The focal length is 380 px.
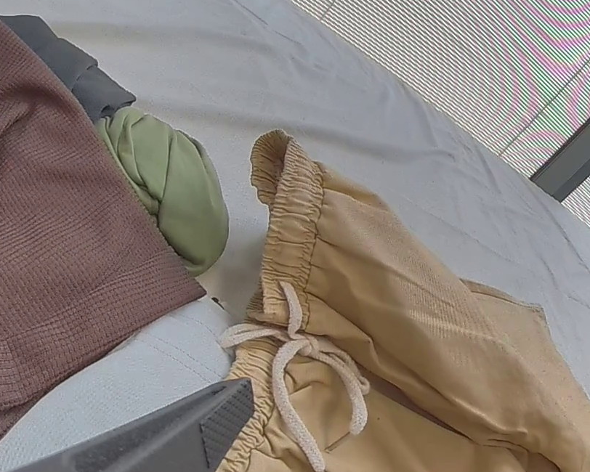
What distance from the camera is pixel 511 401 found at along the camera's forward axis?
0.226m

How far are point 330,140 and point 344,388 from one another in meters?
0.341

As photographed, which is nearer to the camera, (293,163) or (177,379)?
(177,379)

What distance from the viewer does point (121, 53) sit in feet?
1.202

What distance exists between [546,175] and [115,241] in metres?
1.511

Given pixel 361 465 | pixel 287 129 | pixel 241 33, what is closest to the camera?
pixel 361 465

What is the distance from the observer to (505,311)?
1.392ft

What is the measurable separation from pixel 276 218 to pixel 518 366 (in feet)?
0.655

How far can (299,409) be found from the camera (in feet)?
0.697

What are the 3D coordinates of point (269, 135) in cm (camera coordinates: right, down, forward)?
(-2.1, -7.2, 27.6)

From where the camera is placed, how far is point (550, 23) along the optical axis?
914 mm

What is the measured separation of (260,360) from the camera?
211 mm

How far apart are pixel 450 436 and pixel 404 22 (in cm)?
114.2

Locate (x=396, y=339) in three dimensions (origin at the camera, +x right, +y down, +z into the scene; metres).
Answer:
(0.059, 0.064, 0.223)

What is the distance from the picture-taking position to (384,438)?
0.227 meters

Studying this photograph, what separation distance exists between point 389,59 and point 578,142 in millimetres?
816

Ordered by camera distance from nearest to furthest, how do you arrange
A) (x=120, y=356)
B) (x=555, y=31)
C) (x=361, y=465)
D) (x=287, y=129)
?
1. (x=120, y=356)
2. (x=361, y=465)
3. (x=287, y=129)
4. (x=555, y=31)

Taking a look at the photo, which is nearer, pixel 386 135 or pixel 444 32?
pixel 386 135

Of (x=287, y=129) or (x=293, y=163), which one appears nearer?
(x=293, y=163)

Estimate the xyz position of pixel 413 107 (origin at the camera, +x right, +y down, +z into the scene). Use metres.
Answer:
(0.283, -0.321, 0.871)

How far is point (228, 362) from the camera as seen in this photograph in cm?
20.8

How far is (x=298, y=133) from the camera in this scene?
0.450m
